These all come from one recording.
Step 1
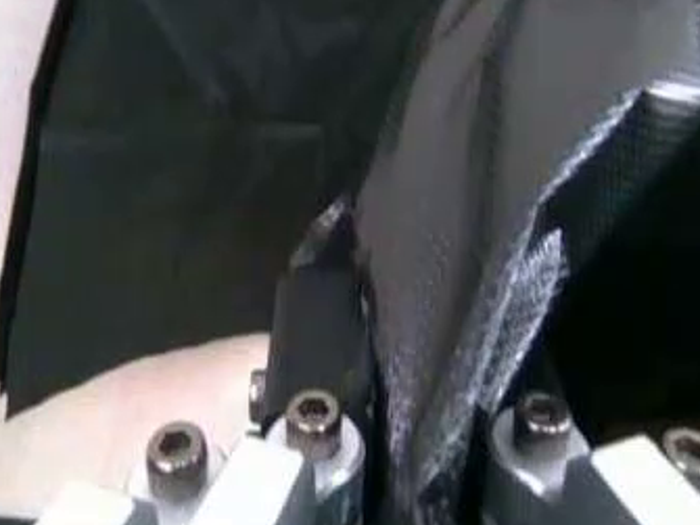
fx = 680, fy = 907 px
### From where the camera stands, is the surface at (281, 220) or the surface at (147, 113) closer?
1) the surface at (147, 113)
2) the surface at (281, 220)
1

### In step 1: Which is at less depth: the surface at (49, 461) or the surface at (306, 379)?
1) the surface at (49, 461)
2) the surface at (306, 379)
2

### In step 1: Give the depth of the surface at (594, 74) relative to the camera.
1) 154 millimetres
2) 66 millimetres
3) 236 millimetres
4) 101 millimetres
4

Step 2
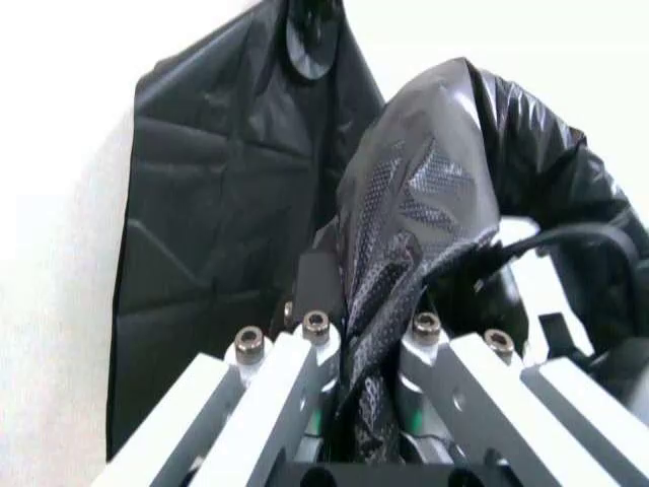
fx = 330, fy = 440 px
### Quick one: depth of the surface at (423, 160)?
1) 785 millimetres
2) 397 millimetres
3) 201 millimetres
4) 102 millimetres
4

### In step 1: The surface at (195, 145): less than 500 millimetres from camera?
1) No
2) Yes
2

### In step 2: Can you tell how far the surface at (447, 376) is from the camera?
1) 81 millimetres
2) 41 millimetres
1

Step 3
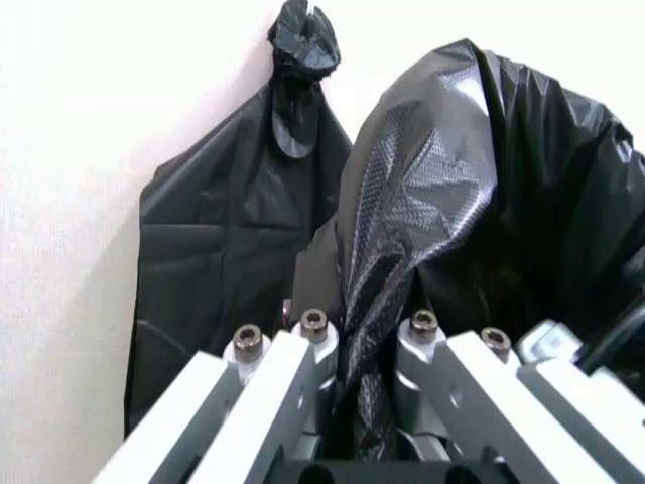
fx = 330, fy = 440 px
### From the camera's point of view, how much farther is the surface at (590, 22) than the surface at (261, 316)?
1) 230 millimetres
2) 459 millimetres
1

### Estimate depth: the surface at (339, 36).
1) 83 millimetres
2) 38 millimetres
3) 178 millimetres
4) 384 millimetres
4

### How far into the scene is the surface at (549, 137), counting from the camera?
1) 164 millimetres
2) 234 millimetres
1

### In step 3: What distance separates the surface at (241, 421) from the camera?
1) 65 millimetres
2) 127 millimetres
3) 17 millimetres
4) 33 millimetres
1

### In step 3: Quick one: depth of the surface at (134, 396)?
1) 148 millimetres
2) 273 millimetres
2

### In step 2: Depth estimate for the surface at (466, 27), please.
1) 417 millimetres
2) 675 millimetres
1

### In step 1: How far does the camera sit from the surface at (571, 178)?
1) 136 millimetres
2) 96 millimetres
2

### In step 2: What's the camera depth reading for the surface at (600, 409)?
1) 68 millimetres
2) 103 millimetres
1

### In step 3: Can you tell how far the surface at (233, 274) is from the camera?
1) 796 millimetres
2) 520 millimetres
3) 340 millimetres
3

